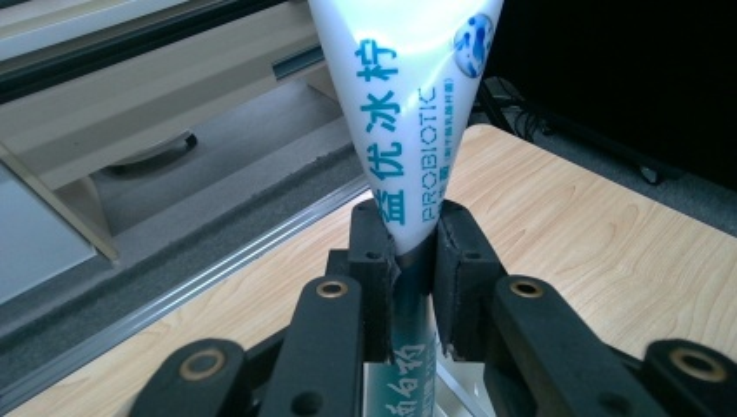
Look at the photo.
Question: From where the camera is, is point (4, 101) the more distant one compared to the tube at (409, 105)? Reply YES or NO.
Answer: YES

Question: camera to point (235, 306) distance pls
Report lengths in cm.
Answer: Around 40 cm

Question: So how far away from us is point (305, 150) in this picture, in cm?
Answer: Around 166 cm

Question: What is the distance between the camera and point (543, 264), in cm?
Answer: Around 38 cm

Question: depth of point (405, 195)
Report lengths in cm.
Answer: Around 8 cm

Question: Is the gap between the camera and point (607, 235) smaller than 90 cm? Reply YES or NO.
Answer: YES

